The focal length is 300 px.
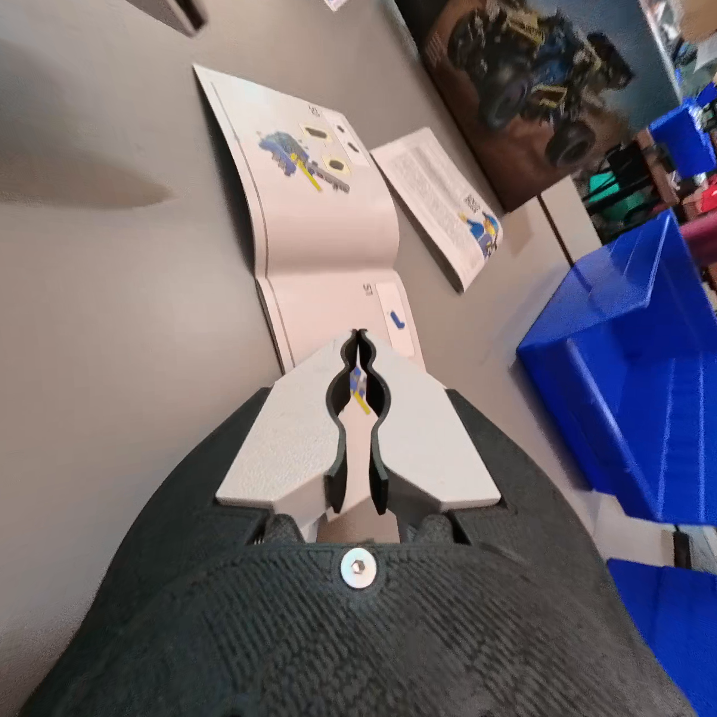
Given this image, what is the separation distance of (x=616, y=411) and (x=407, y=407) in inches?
17.86

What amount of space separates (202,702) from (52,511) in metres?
0.112

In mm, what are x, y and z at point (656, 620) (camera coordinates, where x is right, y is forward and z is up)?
(287, 290, -252)

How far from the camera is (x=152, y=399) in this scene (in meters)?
0.128

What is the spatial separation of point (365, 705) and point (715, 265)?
72.52 inches

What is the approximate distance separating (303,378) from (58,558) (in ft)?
0.347

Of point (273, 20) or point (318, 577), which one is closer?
point (318, 577)

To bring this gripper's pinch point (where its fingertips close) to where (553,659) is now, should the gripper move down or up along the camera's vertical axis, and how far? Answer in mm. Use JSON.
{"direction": "down", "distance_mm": 55}

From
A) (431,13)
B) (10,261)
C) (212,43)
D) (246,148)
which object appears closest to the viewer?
(10,261)

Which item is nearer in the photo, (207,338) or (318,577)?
(318,577)

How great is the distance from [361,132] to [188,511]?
0.276m

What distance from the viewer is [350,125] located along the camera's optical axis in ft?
0.765

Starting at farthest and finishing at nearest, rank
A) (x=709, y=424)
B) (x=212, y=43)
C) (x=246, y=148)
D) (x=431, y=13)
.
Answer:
1. (x=709, y=424)
2. (x=431, y=13)
3. (x=212, y=43)
4. (x=246, y=148)

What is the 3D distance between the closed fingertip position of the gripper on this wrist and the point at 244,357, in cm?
6.0

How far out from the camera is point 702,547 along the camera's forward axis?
1.814 ft

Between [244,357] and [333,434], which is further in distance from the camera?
[244,357]

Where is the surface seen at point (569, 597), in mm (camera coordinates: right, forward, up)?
(35, 50, -40)

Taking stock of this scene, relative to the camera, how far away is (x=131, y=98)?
14.8cm

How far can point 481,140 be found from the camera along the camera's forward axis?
318 millimetres

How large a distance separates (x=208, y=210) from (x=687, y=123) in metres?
1.756

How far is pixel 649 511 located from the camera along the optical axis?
0.276 meters

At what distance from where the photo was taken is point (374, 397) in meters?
0.105

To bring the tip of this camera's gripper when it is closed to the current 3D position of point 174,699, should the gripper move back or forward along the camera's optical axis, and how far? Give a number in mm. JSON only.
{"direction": "back", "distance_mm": 115}

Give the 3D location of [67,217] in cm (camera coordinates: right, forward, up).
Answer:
(-12.1, 12.5, 5.8)

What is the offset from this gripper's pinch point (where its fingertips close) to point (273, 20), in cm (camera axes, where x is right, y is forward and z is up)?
(-6.0, 5.8, 22.2)

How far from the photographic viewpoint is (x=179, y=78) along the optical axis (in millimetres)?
164

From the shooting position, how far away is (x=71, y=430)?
11.2cm
